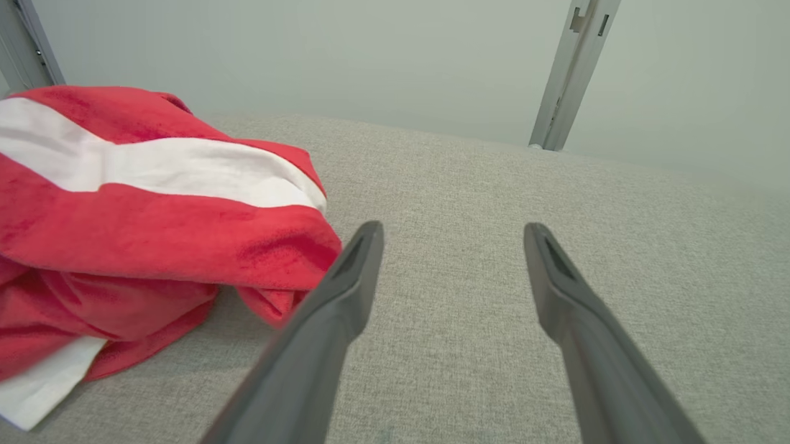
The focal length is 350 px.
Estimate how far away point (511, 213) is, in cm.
30.3
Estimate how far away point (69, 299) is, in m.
0.141
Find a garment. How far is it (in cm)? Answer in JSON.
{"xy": [127, 203], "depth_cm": 14.1}
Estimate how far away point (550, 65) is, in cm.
64.0
